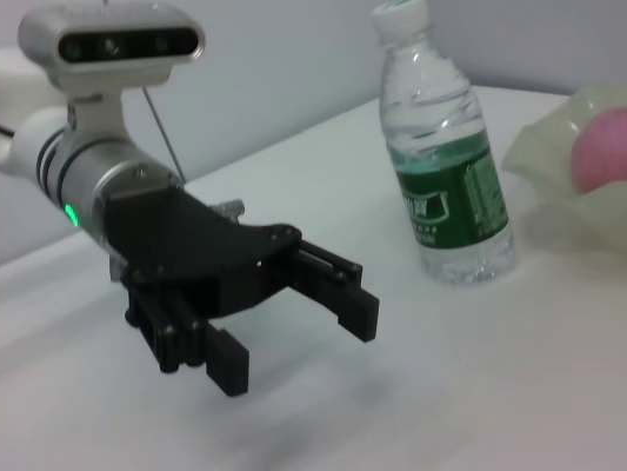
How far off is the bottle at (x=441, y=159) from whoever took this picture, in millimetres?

404

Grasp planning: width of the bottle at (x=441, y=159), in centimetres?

5.6

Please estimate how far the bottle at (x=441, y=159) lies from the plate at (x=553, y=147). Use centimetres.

12.6

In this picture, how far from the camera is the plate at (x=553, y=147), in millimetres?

487

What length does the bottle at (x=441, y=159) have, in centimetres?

17.4

